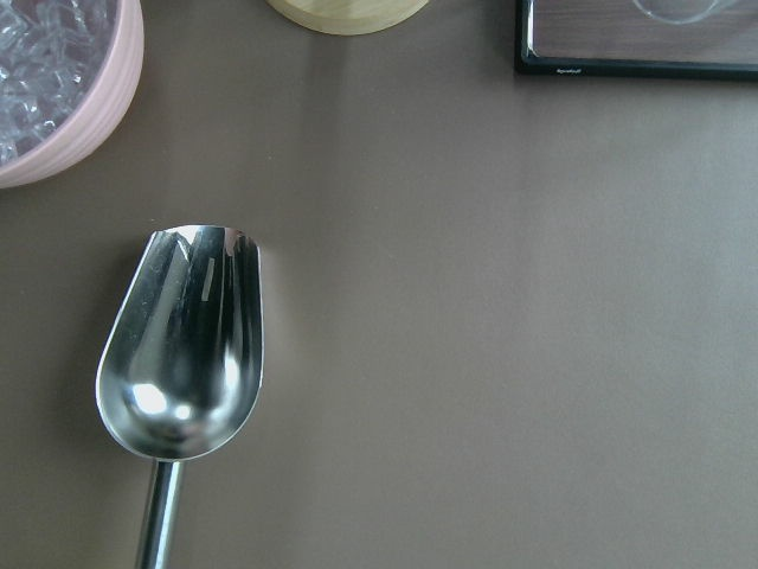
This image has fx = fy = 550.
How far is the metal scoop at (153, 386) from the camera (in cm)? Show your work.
True span ≈ 9.6 cm
Edge pixels: (98, 365), (244, 421)
Apparent span = √((244 - 98)² + (421 - 365)²) = 156 px
Distance = focal length × true span / apparent span = 550 × 9.6 / 156 = 33.8 cm
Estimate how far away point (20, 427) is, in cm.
36.6
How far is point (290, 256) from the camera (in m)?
0.373
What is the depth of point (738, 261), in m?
0.373
